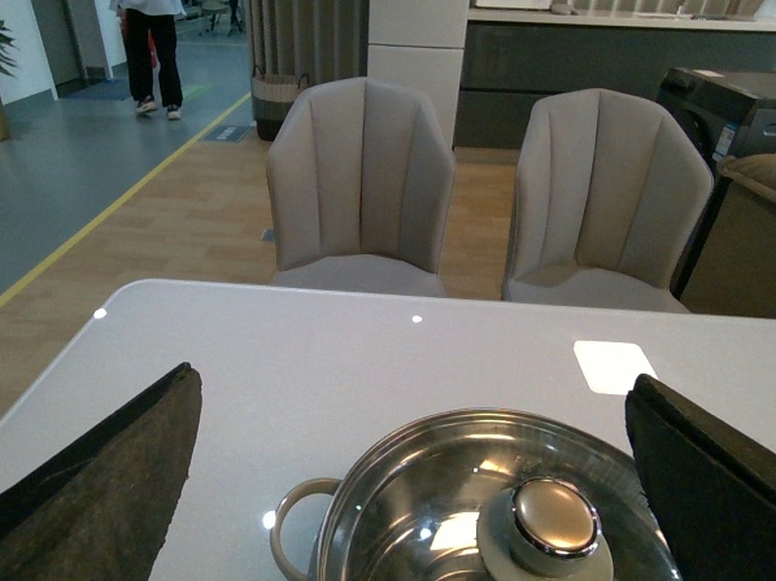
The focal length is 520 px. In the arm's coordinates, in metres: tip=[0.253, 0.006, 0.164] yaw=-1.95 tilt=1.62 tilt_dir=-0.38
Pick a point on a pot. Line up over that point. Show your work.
Pot: at (378, 502)
Spot straight below the gripper: below the picture
Offset right in the picture ≈ 0.009 m
Offset up in the picture ≈ 0.163 m
Picture right, in the arm's axes = (cos(yaw), sin(yaw)) = (cos(-1.95), sin(-1.95)) = (-0.370, -0.929)
Picture up, in the arm's axes = (-sin(yaw), cos(yaw)) = (0.929, -0.370)
Move = offset right × picture right + offset up × picture up = 0.009 × (-0.370, -0.929) + 0.163 × (0.929, -0.370) = (0.148, -0.069) m
Goal = tip + move = (0.253, 0.006) + (0.148, -0.069) = (0.401, -0.063) m
Distance to move = √(0.148² + (-0.069)²) = 0.163 m
Lined up to begin with (within 0.02 m)? 0.163 ≥ 0.02, so no
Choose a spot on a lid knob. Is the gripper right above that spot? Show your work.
Lid knob: at (549, 519)
Spot straight below the gripper: below the picture
Offset right in the picture ≈ 0.094 m
Offset up in the picture ≈ 0.100 m
Picture right, in the arm's axes = (cos(yaw), sin(yaw)) = (cos(-1.95), sin(-1.95)) = (-0.370, -0.929)
Picture up, in the arm's axes = (-sin(yaw), cos(yaw)) = (0.929, -0.370)
Move = offset right × picture right + offset up × picture up = 0.094 × (-0.370, -0.929) + 0.100 × (0.929, -0.370) = (0.058, -0.124) m
Goal = tip + move = (0.253, 0.006) + (0.058, -0.124) = (0.311, -0.118) m
Distance to move = √(0.058² + (-0.124)²) = 0.137 m
Lined up (within 0.02 m)? 0.137 ≥ 0.02, so no
